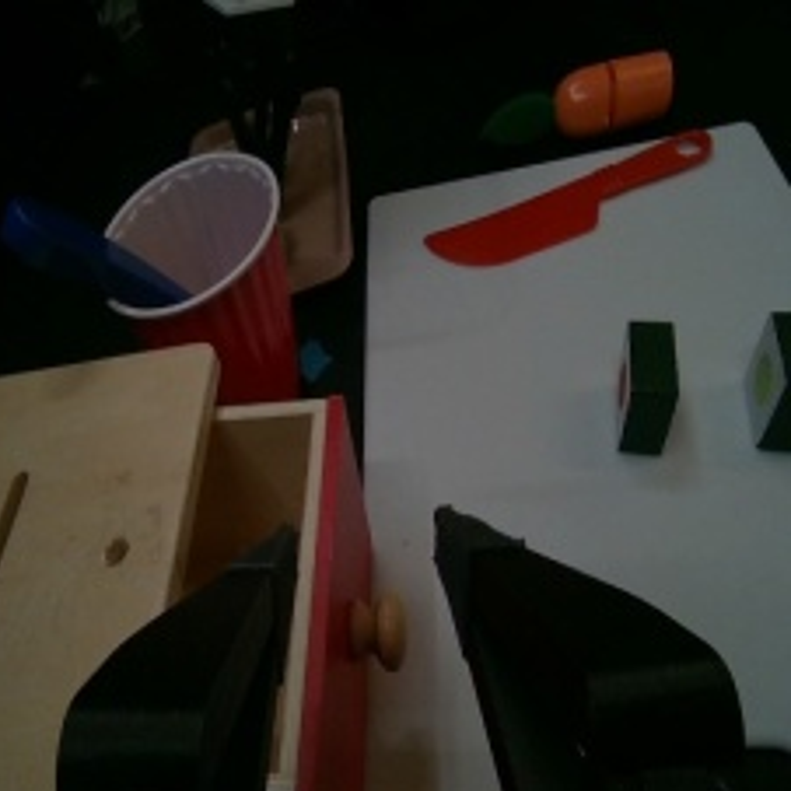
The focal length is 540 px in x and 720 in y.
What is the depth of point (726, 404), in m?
0.261
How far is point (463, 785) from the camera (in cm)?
21.1
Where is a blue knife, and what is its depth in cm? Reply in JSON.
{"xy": [50, 239], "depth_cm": 20.5}
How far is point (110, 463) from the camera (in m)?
0.196
